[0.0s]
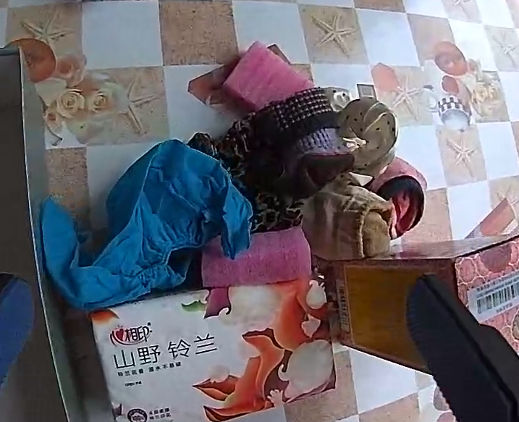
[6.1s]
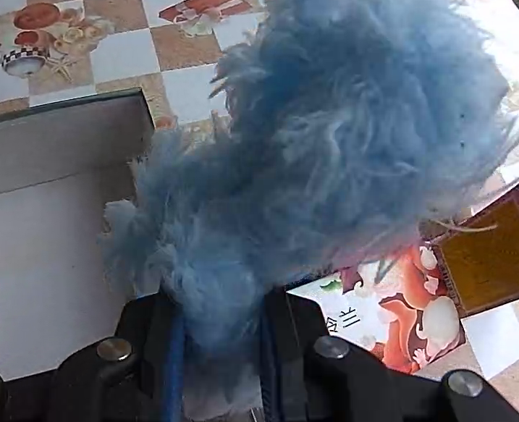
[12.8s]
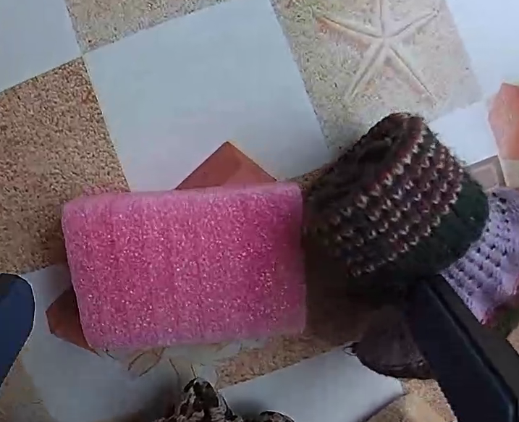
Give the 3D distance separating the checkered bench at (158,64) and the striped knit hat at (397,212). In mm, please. ~88 mm
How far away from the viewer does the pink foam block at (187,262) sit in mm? ~122 mm
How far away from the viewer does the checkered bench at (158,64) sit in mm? ~136 mm
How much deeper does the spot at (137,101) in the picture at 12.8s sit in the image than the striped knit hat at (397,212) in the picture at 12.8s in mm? ~36 mm
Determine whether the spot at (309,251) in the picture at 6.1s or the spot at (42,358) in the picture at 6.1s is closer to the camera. The spot at (309,251) in the picture at 6.1s
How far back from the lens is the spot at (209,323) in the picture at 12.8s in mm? ~126 mm
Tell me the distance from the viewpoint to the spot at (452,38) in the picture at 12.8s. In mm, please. ~146 mm
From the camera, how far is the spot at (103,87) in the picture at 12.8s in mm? ~135 mm
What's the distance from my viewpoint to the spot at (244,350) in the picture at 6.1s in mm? ~105 mm
